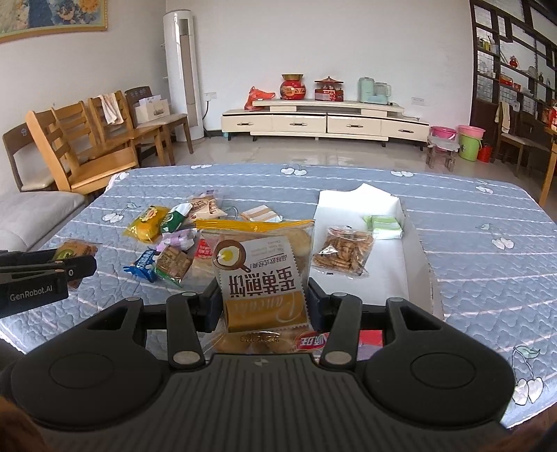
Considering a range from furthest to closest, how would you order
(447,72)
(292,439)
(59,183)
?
(447,72), (59,183), (292,439)

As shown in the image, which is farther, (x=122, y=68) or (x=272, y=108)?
(x=272, y=108)

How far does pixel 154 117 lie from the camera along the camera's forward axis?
237.3 centimetres

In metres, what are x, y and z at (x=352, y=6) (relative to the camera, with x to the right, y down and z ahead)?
(0.954, -2.299, 1.966)

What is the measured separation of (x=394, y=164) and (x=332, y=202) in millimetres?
2042

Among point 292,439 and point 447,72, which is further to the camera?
point 447,72

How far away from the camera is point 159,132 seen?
224.7cm

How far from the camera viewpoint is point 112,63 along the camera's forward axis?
6.313ft

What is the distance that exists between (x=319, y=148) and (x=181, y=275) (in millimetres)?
2475

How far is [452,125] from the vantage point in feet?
7.57

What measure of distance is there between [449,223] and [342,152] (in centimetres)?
218.1

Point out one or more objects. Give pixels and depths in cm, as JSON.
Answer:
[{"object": "egg-cookie bag", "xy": [261, 282], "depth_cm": 12.2}, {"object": "white tray", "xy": [393, 278], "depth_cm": 31.6}]

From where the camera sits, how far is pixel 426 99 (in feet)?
7.48

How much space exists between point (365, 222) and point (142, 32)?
314.9 cm

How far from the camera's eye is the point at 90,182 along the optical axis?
1065 millimetres

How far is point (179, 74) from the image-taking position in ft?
8.48

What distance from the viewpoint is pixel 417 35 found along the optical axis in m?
1.93

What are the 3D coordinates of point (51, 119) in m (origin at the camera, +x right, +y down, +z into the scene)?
(-1.368, -0.640, 1.155)
